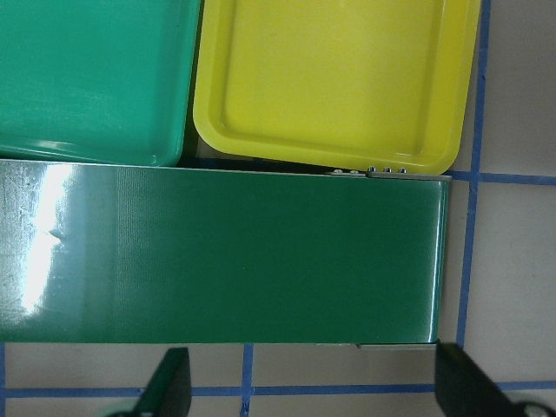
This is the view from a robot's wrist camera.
Which side would I find the shallow green plastic tray at <95, 73> on relative to my fingers, left or right?
a) left b) right

a

Would the shallow green plastic tray at <95, 73> remain out ahead of the end effector after it moves 100 millimeters forward?
a) No b) Yes

b

In the gripper frame, how far must I translate up or down so I'm aligned with the shallow green plastic tray at <95, 73>?
a) 161 millimeters up b) 161 millimeters down

a

